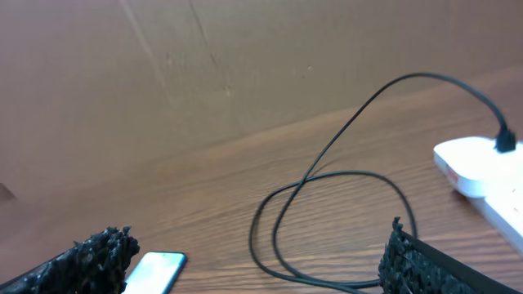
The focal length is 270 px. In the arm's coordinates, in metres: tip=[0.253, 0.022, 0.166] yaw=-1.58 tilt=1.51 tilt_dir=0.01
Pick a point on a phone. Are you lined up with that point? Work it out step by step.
Phone: pixel (151, 278)
Where the gripper would land if it went straight down: below the image
Offset right in the image: about -0.203 m
Offset up in the image: about 0.148 m
Image right, in the arm's axes = (cos(yaw), sin(yaw)) = (cos(-1.58), sin(-1.58)) = (-0.009, -1.000)
Image up, in the arm's axes = (-sin(yaw), cos(yaw)) = (1.000, -0.009)
Move = offset right * image right + offset up * image up = -0.203 * (-0.009, -1.000) + 0.148 * (1.000, -0.009) = (0.150, 0.202) m
New position = tip + move = (0.253, 0.022) + (0.150, 0.202) = (0.403, 0.224) m
Length of the move = sqrt(0.150^2 + 0.202^2) = 0.252 m
Lined up (within 0.02 m)? 0.252 >= 0.02, so no
